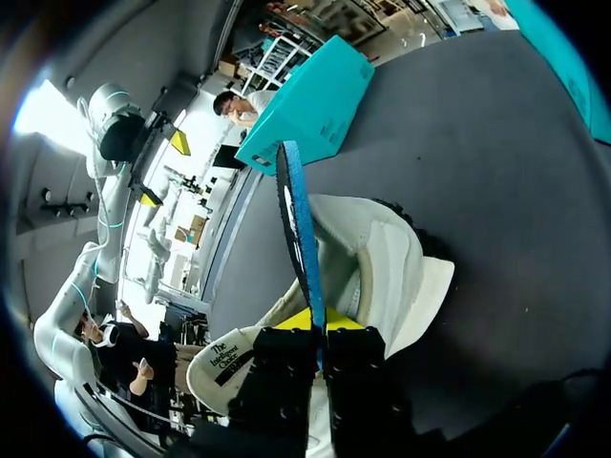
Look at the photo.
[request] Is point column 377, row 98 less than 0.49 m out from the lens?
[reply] Yes
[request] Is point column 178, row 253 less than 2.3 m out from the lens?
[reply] No
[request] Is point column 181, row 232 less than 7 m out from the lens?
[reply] Yes
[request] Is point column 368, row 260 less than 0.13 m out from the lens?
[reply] Yes
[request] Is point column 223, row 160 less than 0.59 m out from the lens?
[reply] No
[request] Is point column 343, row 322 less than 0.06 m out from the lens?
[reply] No
